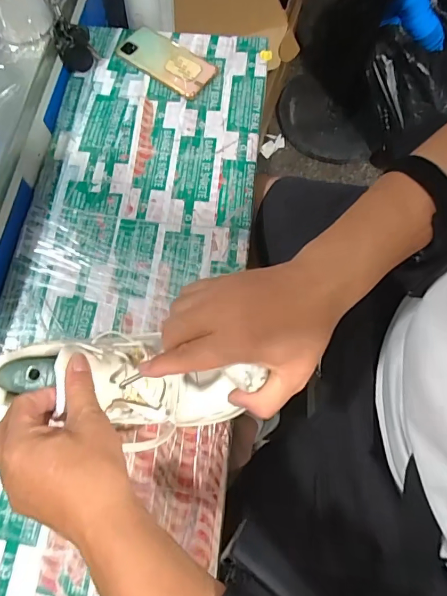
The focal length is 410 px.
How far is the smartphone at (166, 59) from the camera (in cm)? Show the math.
Opposite edges: (126, 37), (205, 85)
Real span parallel to the image plane ≈ 15.2 cm
Apparent span = √((205 − 126)² + (85 − 37)²) = 92 px
Depth = focal length × real span ÷ apparent span = 410 × 15.2 ÷ 92 = 67.7 cm
